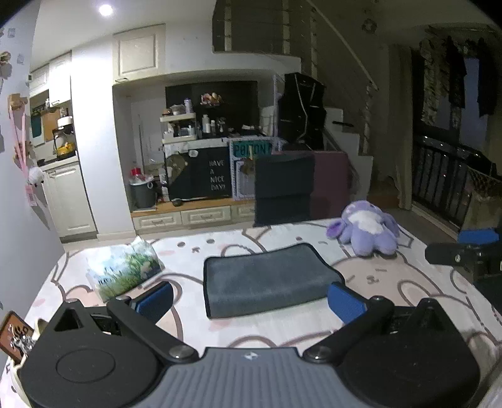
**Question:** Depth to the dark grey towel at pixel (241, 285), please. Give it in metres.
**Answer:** 0.506 m

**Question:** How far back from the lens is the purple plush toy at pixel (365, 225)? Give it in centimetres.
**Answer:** 62.2 cm

